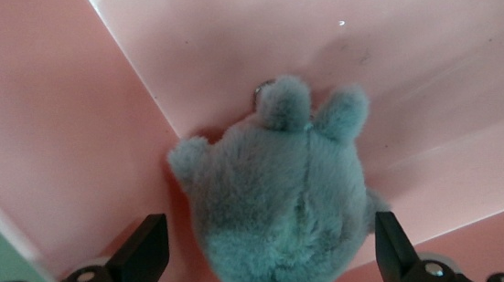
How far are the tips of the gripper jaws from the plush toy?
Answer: 0.7 inches
